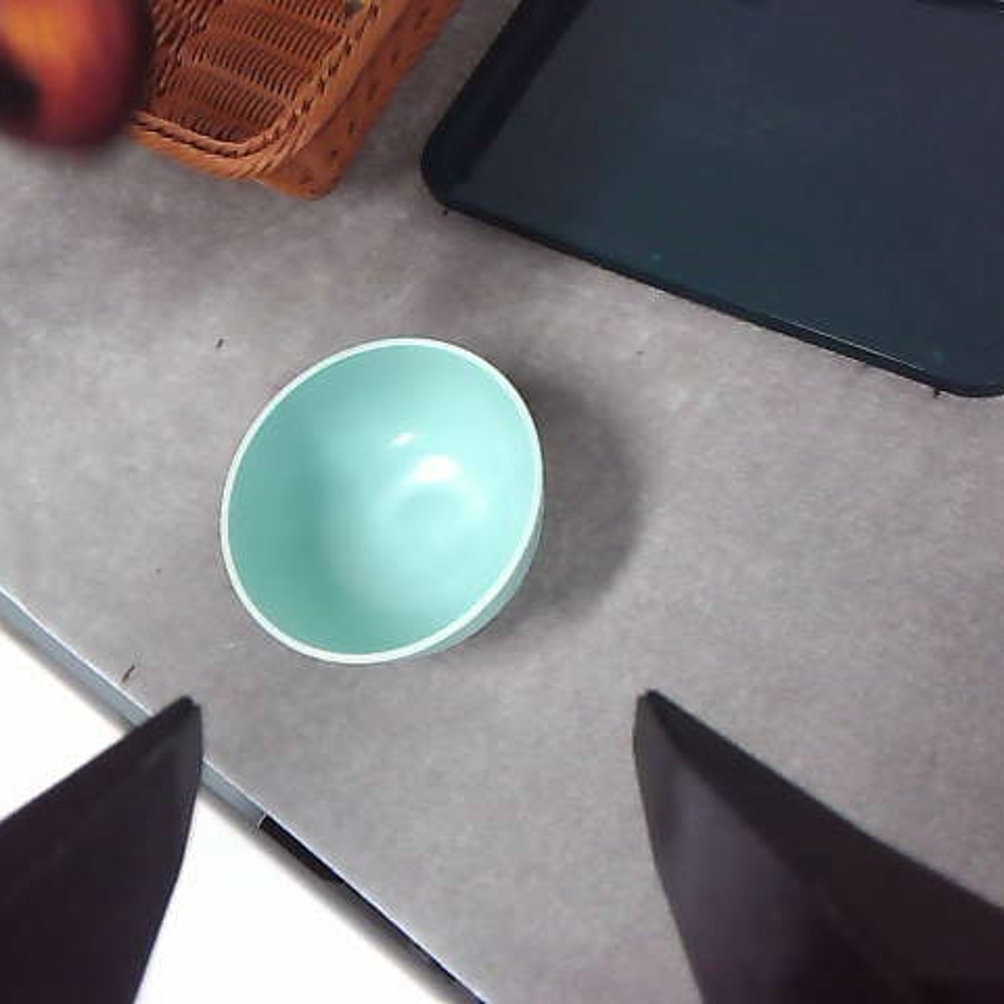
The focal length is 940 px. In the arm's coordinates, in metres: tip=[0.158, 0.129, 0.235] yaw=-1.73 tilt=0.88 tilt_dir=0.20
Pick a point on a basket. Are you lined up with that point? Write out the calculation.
Basket: at (268, 93)
Going straight down, the gripper lands at: (671, 856)
Gap right in the picture: about -0.157 m
Gap up in the picture: about 0.369 m
Picture right, in the arm's axes = (cos(yaw), sin(yaw)) = (cos(-1.73), sin(-1.73)) = (-0.159, -0.987)
Picture up, in the arm's axes = (-sin(yaw), cos(yaw)) = (0.987, -0.159)
Move = gap right * picture right + gap up * picture up = -0.157 * (-0.159, -0.987) + 0.369 * (0.987, -0.159) = (0.389, 0.096) m
Goal = tip + move = (0.158, 0.129) + (0.389, 0.096) = (0.547, 0.225) m
Length of the move = sqrt(0.389^2 + 0.096^2) = 0.401 m
Lined up (within 0.02 m)? 0.401 >= 0.02, so no
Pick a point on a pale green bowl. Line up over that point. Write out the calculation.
Pale green bowl: at (381, 507)
Going straight down, the gripper lands at: (671, 856)
Gap right in the picture: about -0.097 m
Gap up in the picture: about 0.132 m
Picture right, in the arm's axes = (cos(yaw), sin(yaw)) = (cos(-1.73), sin(-1.73)) = (-0.159, -0.987)
Picture up, in the arm's axes = (-sin(yaw), cos(yaw)) = (0.987, -0.159)
Move = gap right * picture right + gap up * picture up = -0.097 * (-0.159, -0.987) + 0.132 * (0.987, -0.159) = (0.146, 0.075) m
Goal = tip + move = (0.158, 0.129) + (0.146, 0.075) = (0.304, 0.204) m
Length of the move = sqrt(0.146^2 + 0.075^2) = 0.164 m
Already lined up (within 0.02 m)? 0.164 >= 0.02, so no
